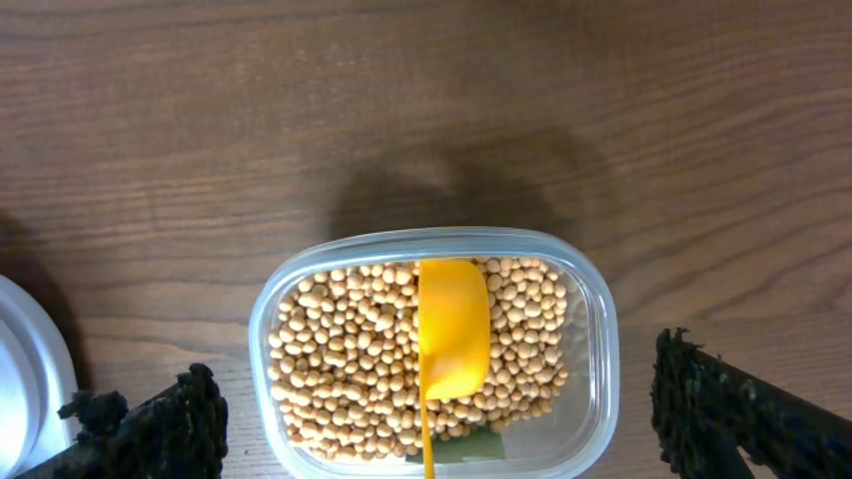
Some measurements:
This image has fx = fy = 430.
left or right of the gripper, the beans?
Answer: left
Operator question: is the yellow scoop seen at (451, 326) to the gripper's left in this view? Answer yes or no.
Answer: no
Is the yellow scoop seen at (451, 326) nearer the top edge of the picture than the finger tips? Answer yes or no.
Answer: yes
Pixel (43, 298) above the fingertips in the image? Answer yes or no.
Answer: yes
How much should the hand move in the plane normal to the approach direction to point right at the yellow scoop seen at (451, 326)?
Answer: 0.5 inches to the right / 1.8 inches down
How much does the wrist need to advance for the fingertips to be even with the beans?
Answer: 3.4 inches
